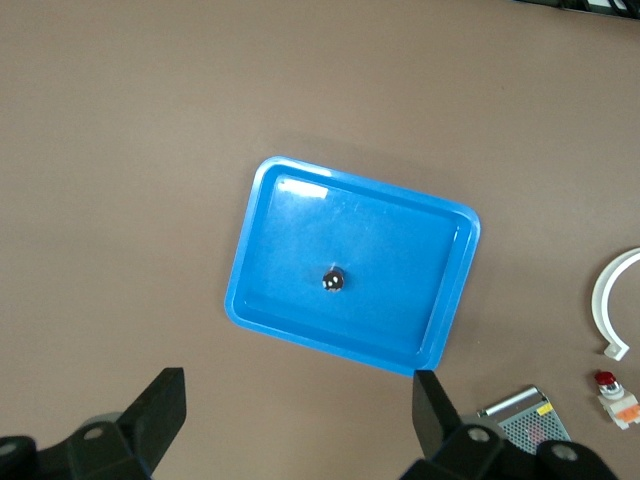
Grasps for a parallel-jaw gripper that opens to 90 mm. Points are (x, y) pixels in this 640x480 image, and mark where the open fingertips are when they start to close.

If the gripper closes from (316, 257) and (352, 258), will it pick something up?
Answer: No

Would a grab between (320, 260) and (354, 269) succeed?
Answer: No

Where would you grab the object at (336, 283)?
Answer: [[317, 273], [350, 282]]

